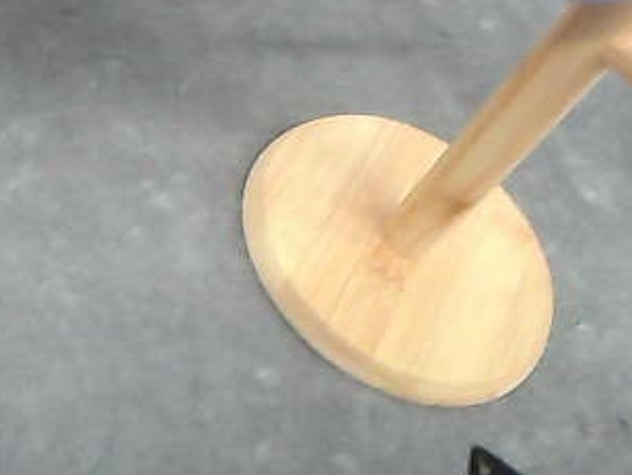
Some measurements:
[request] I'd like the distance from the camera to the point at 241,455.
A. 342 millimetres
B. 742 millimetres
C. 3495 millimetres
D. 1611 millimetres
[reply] A
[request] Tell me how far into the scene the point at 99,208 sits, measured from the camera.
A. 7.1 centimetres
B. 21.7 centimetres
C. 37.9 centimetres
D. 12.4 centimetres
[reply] C
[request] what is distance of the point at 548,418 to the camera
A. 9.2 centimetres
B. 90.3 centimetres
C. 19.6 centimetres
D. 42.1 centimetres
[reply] D
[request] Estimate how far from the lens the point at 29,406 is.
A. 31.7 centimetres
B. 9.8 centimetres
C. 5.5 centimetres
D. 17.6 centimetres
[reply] A
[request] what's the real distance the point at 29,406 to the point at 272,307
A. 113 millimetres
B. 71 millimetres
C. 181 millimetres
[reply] A
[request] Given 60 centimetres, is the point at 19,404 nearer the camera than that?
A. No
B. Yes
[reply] B
